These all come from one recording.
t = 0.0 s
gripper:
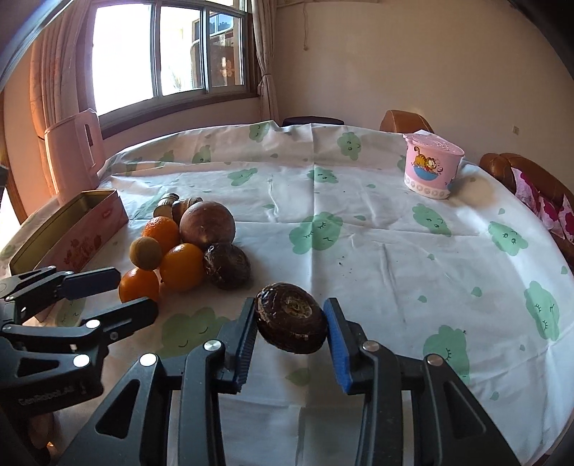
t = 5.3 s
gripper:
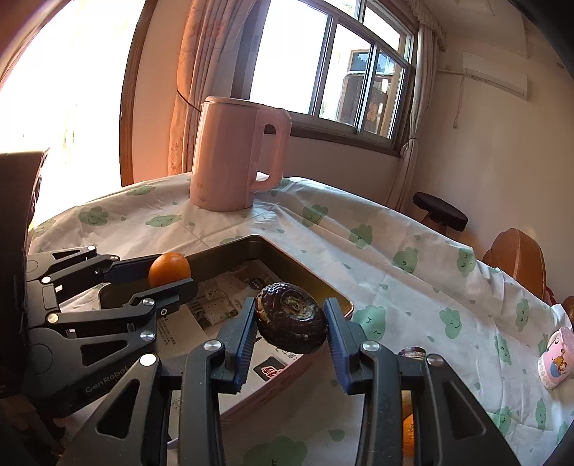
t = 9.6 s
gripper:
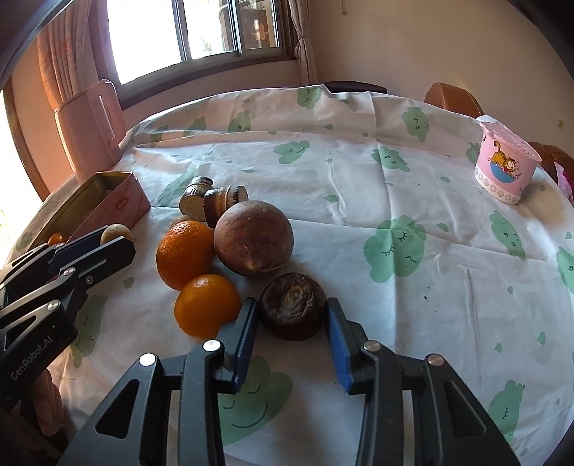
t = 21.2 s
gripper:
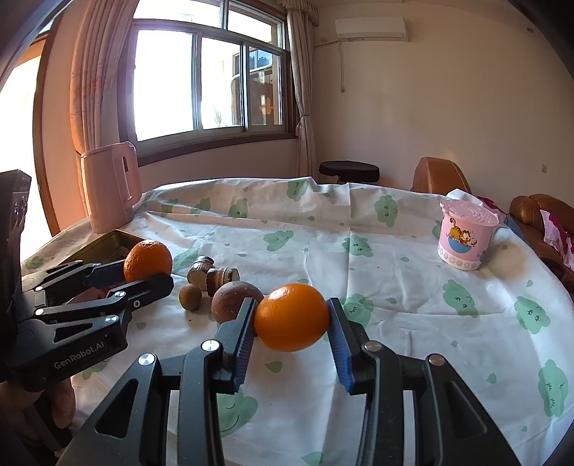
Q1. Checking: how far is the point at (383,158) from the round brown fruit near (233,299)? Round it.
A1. 243 cm

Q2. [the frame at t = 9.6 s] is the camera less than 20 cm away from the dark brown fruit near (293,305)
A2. yes

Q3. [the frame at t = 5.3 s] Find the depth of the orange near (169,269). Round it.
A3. 14 cm

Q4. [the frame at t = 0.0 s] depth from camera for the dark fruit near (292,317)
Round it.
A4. 10 cm

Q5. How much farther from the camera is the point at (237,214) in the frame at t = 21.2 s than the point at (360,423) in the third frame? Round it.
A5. 35 cm

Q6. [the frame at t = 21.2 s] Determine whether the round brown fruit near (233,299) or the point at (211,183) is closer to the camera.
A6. the round brown fruit near (233,299)

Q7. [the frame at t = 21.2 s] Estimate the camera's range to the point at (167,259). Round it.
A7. 15 cm

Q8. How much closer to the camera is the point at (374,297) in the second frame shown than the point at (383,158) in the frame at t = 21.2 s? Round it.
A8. 184 cm

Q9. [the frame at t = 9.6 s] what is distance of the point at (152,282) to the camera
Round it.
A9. 15 cm

